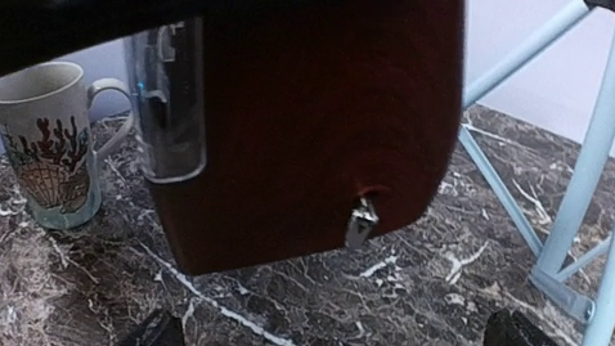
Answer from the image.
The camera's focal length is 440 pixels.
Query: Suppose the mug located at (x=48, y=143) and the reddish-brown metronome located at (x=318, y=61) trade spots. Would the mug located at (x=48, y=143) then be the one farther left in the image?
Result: No
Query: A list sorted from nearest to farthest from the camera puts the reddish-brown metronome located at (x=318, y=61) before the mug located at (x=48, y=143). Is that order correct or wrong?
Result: Correct
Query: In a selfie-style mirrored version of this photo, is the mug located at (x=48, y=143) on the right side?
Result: Yes
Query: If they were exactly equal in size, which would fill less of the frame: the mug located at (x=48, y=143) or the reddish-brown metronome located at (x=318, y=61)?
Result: The mug
